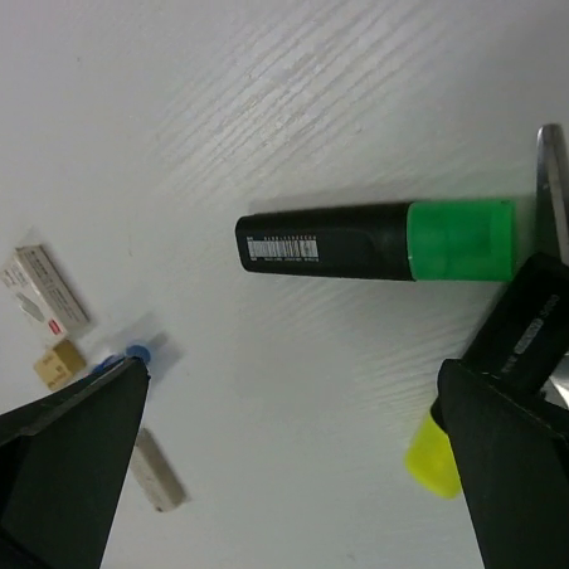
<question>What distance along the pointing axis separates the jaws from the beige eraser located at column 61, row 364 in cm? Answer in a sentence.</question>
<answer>Looking down the gripper's axis, the fingertips are behind the beige eraser located at column 61, row 364 by 8.3 centimeters.</answer>
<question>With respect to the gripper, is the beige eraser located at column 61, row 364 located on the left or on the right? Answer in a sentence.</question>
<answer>To reach the beige eraser located at column 61, row 364, the hand has to go left.</answer>
